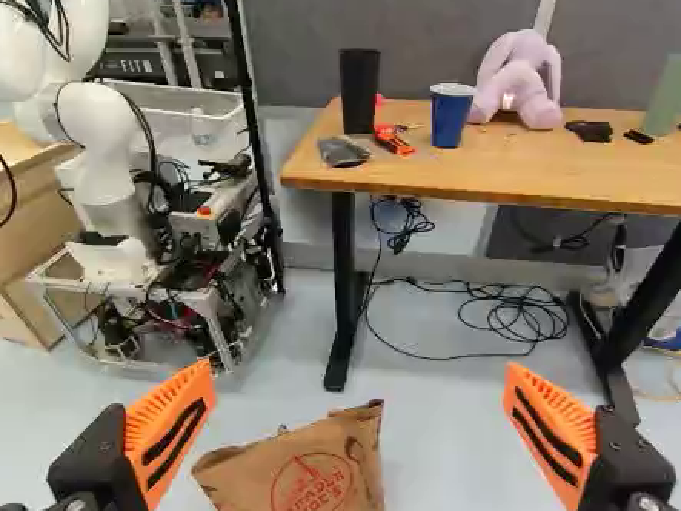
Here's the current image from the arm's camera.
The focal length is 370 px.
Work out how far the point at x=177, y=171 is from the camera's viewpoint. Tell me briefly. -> The point at x=177, y=171 is at a depth of 1.101 m.
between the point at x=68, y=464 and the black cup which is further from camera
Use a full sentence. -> Seen from the camera, of the point at x=68, y=464 and the black cup the further one is the black cup.
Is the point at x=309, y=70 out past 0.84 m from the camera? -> yes
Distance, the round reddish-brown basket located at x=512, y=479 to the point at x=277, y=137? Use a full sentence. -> I don't see any round reddish-brown basket in this image.
